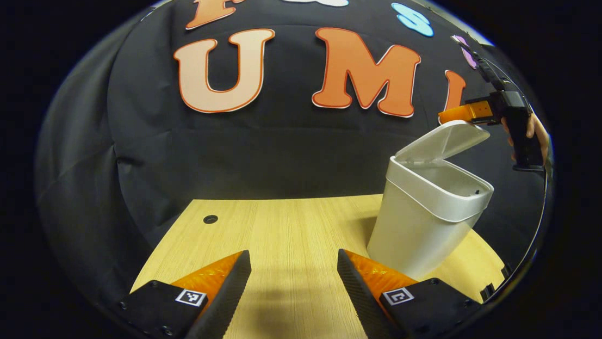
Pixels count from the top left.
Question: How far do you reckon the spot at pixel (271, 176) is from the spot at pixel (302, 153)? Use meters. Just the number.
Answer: 0.130

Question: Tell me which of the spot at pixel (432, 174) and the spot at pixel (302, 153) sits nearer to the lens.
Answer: spot at pixel (432, 174)

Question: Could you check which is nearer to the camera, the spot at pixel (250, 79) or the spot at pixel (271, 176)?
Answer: spot at pixel (250, 79)

